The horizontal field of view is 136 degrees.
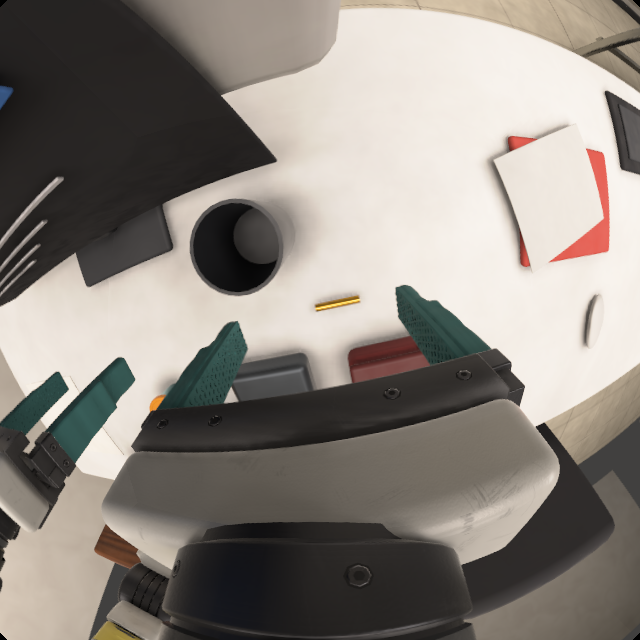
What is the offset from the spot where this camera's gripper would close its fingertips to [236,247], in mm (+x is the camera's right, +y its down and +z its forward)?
(-116, -101, 171)

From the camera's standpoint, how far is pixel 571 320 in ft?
1.346

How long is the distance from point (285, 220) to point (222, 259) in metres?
0.088

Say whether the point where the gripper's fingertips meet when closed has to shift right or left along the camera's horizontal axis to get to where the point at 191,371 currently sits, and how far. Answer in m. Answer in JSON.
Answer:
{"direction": "left", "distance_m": 0.064}

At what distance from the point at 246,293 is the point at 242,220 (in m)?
0.146

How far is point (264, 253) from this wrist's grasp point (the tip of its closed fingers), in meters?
0.212

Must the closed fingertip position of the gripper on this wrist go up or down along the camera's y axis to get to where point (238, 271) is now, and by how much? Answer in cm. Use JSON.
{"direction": "up", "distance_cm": 5.8}

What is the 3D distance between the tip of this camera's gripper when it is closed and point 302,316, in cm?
22.0

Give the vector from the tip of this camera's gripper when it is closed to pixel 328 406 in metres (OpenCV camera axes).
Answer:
(0.003, 0.023, -0.118)

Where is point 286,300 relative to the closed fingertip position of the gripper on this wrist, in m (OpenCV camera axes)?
(-0.048, -0.028, 0.208)

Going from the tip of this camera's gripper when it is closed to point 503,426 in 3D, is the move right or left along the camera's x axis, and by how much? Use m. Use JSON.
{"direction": "right", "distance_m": 0.040}

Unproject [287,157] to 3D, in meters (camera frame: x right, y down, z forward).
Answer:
(-0.043, -0.217, 0.314)

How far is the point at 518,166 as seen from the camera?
0.938 ft

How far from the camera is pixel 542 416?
1.708ft

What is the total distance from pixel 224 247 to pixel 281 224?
0.108 m

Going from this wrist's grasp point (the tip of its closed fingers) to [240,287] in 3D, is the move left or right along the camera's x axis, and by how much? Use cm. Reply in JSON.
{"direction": "left", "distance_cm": 8.0}

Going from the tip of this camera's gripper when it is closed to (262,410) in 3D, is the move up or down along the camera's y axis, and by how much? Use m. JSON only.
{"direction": "down", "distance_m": 0.026}

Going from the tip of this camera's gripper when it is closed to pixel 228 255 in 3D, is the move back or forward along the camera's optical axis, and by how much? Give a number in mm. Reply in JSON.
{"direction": "forward", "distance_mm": 137}

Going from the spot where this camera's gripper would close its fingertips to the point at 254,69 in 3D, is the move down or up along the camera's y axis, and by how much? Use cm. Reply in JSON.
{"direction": "up", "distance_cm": 10.5}

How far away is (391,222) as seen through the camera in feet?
1.147
